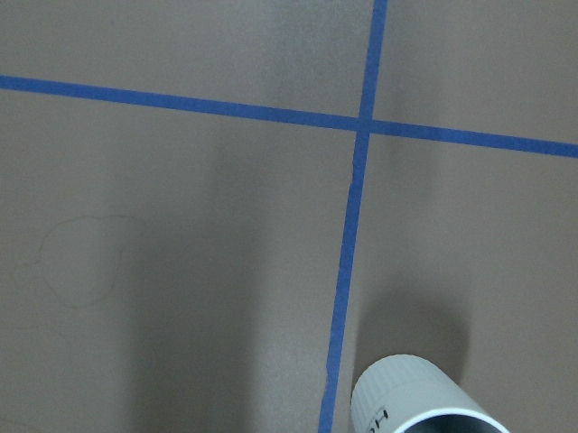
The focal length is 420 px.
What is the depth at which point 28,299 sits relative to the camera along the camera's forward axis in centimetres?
31.1

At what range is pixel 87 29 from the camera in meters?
0.308

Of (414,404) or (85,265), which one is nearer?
(414,404)

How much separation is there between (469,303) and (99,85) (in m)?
0.317

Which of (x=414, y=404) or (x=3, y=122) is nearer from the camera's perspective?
(x=414, y=404)

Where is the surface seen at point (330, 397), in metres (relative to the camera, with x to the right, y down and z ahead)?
(0.030, 0.135, 0.309)

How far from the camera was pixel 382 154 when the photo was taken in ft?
1.008

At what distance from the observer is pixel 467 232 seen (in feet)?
1.008

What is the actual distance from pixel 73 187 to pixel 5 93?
0.086m

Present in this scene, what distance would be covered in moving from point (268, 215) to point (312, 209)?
0.032 meters

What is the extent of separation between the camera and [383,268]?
30.8 centimetres

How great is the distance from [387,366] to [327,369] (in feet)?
0.149

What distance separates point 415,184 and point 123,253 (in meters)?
0.222

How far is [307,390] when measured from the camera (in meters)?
0.310

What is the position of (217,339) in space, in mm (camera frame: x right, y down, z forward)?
(-54, 93, 310)

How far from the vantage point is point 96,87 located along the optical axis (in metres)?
0.308

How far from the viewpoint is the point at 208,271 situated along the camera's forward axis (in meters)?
0.310

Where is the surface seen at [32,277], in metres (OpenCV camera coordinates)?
(-0.192, 0.047, 0.311)

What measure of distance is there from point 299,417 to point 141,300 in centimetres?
14.6

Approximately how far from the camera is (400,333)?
1.012ft
